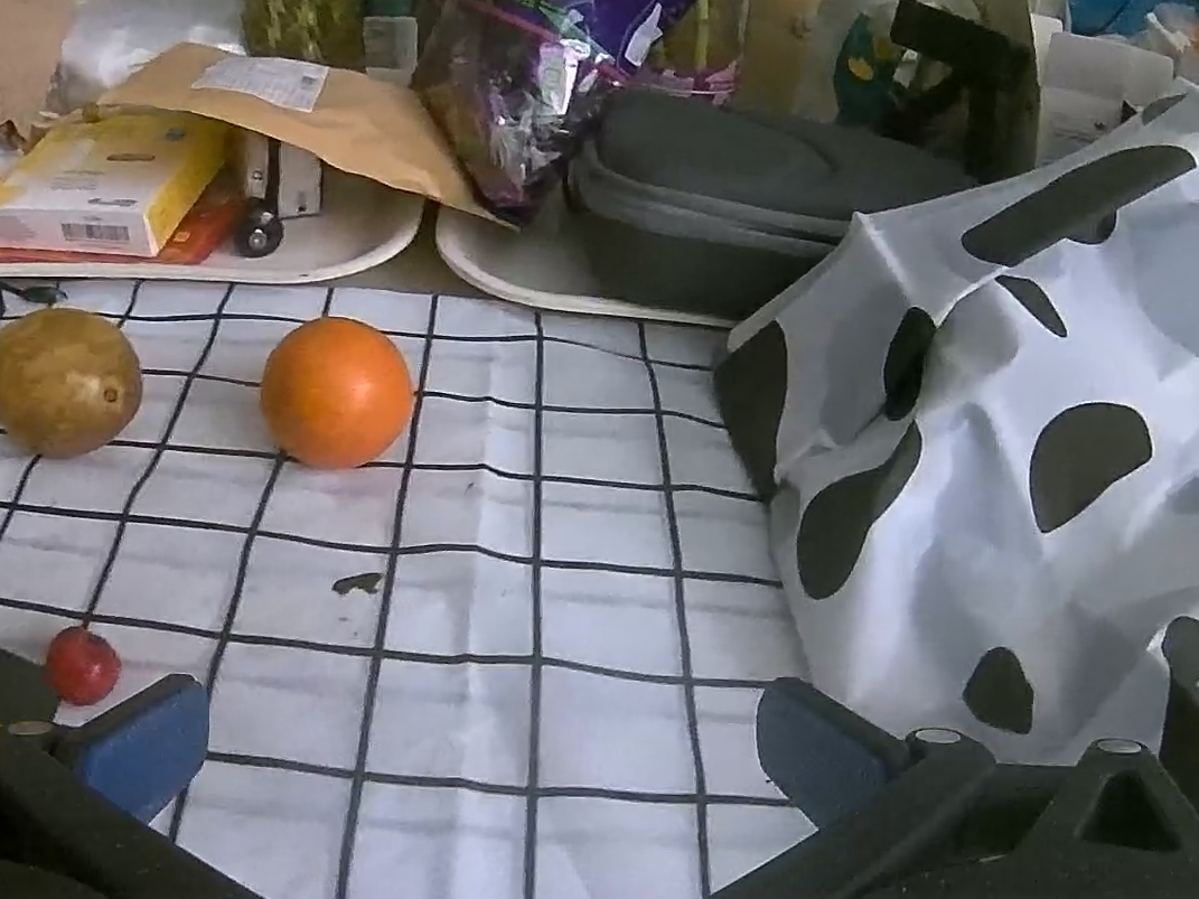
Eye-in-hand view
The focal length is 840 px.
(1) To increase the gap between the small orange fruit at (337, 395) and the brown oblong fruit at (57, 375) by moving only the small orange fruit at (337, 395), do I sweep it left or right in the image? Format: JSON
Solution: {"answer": "right"}
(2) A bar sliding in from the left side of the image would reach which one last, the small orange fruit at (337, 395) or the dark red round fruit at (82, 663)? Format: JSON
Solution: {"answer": "the small orange fruit"}
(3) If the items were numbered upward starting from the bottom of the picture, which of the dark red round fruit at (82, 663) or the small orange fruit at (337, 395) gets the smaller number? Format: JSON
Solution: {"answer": "the dark red round fruit"}
